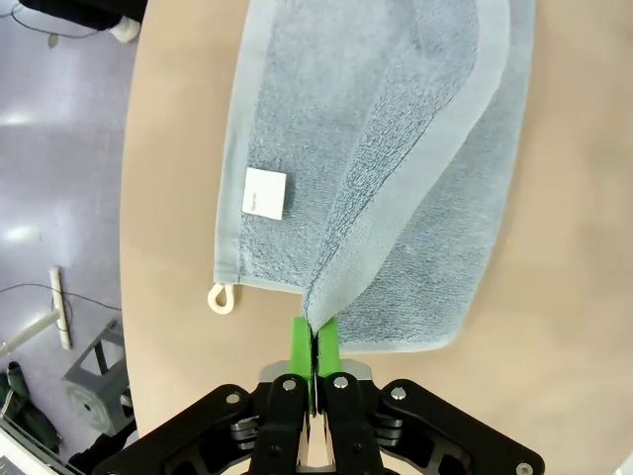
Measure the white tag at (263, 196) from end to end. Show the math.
Physical size ≈ 3.1 cm
Endpoints: (261, 215), (266, 171)
Size in the image = √((266 - 261)² + (215 - 171)²) = 44 px
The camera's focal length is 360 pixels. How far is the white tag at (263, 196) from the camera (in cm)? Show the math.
Distance = focal length · physical size / size in the image = 360 · 3.1 / 44 = 25.4 cm
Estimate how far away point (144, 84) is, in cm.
23.6
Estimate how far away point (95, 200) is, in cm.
132.9
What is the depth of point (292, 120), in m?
0.223
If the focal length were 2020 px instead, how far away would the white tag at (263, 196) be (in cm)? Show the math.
Distance = focal length · physical size / size in the image = 2020 · 3.1 / 44 = 142.3 cm
